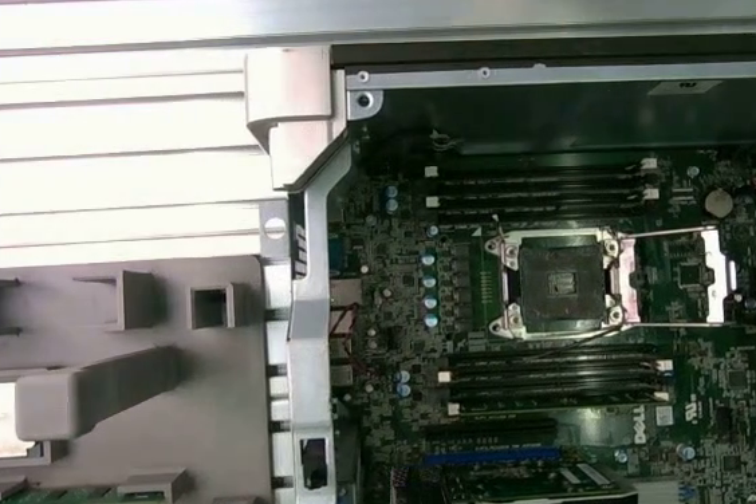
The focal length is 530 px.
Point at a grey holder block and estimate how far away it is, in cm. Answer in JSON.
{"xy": [60, 404], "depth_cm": 23.2}
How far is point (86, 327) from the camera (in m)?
0.371
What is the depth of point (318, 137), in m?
0.216
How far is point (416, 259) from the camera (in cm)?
36.5
